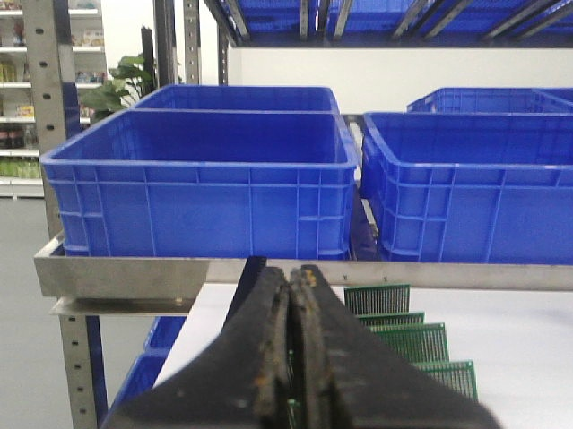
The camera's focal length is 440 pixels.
The camera is separated from the spot at pixel 397,304 by 421 mm.
Measured in 3D, the distance from the spot at pixel 397,304 to the spot at pixel 373,245 is 254 mm.
Checking the spot at pixel 141,206 against the spot at pixel 266,158, the one with less depth is the spot at pixel 141,206.
Relative to the camera, the spot at pixel 522,320 sits at a depth of 546 mm.
From the look of it, the spot at pixel 373,245 is 671 mm from the camera.
Of the spot at pixel 273,379 and the spot at pixel 552,146, the one in front from the camera's view is the spot at pixel 273,379.
The segment joining the spot at pixel 141,206 and the spot at pixel 266,158 has a length of 340 mm.
